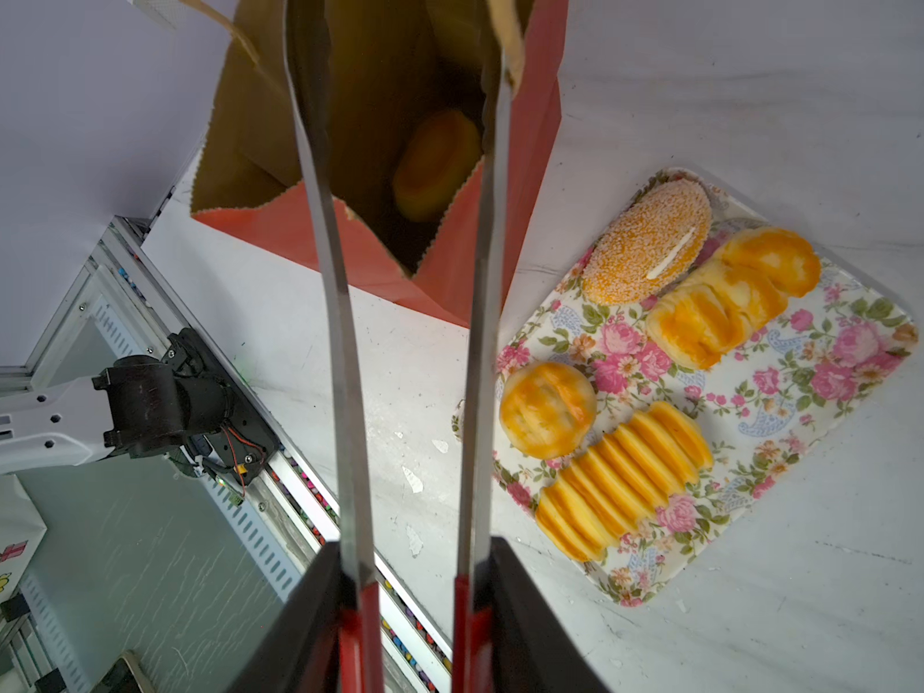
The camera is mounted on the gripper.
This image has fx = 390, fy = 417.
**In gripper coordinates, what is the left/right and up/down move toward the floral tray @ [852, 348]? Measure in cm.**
right 33.8 and down 5.1

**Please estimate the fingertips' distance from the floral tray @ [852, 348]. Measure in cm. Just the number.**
39.8

